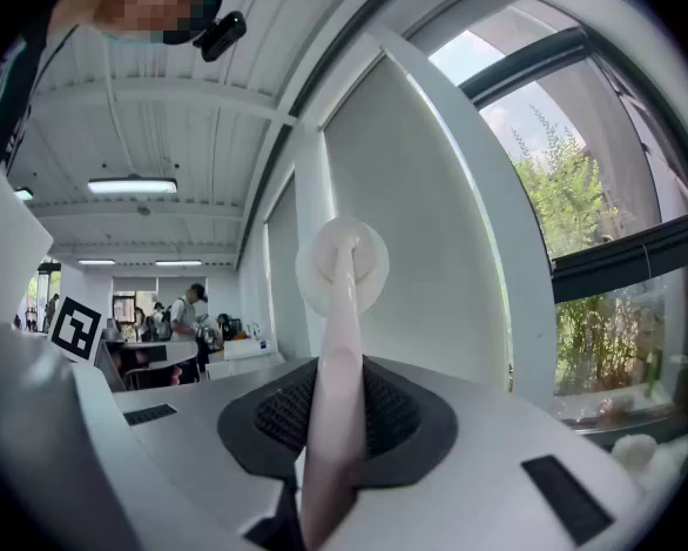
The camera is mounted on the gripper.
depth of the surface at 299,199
It's roughly 128.9cm from the lens.
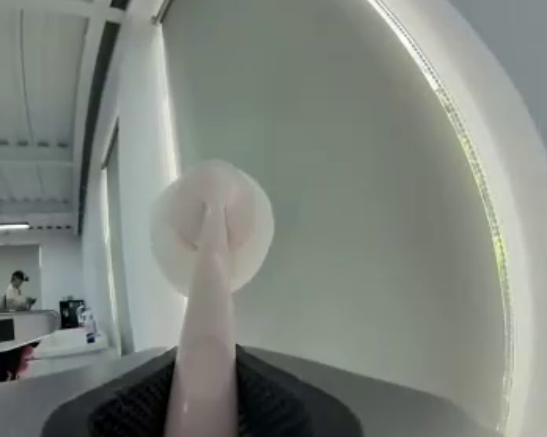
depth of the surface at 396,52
It's roughly 37.0cm from the lens.
